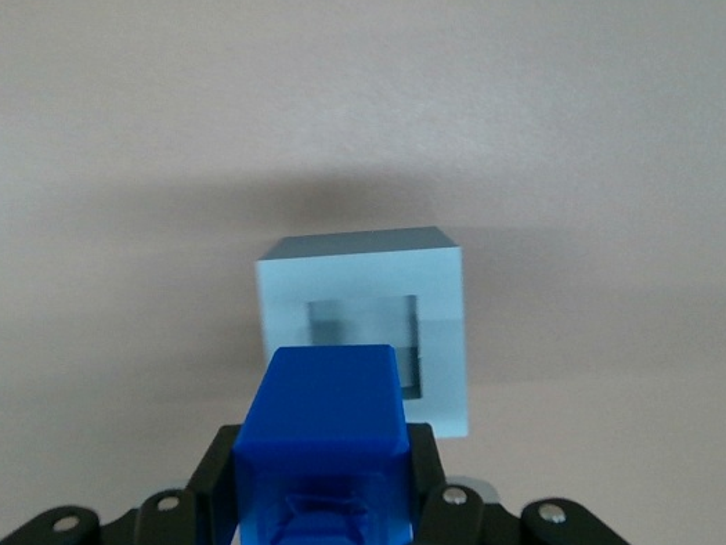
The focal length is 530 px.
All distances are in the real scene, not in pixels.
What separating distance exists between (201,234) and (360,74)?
13.1cm

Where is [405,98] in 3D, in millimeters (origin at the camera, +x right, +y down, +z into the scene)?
(24, -99, 299)

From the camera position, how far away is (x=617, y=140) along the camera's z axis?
0.304 meters

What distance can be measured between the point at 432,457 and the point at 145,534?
63 mm

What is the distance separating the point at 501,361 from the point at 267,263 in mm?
167

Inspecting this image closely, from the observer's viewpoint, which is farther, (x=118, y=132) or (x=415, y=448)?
(x=118, y=132)

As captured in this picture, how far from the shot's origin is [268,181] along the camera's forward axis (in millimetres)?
308

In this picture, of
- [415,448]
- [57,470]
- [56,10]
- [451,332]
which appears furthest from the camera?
[57,470]

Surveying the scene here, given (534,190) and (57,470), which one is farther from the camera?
(57,470)

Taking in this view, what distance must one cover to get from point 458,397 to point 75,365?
0.236 meters

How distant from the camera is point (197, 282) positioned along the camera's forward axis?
1.046ft

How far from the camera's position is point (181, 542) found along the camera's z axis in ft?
0.316

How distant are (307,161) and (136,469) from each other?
0.224 metres

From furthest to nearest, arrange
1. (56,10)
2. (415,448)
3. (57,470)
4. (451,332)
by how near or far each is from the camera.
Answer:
1. (57,470)
2. (56,10)
3. (451,332)
4. (415,448)

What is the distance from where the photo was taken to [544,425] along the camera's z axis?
33.7cm

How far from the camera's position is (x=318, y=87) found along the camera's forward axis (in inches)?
11.73

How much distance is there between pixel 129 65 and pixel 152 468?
9.68 inches

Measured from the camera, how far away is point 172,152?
30.4 centimetres

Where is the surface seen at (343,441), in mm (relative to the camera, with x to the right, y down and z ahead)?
(-5, 41, 130)

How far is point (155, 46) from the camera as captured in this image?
29.3 cm

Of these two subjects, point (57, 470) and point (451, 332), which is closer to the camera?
point (451, 332)

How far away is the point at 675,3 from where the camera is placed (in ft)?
0.950

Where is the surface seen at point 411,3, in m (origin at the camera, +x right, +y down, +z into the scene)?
(0.027, -0.149, 0.289)
